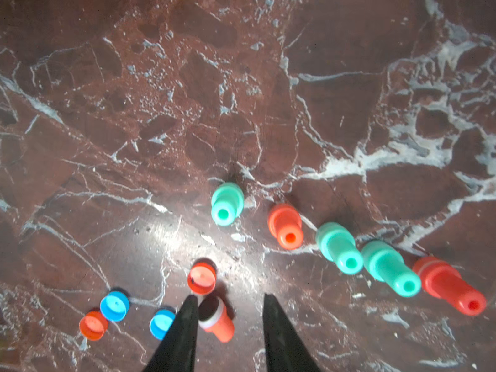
Does nudging the teal-green cylindrical plastic stamp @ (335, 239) on its left side, as the camera sees it, move it farther or closer, relative to the blue cap @ (113, 303)?

farther

Which way, rightward or leftward in the camera's view, must the teal-green cylindrical plastic stamp be slid to knock into the blue cap @ (113, 303)?

leftward

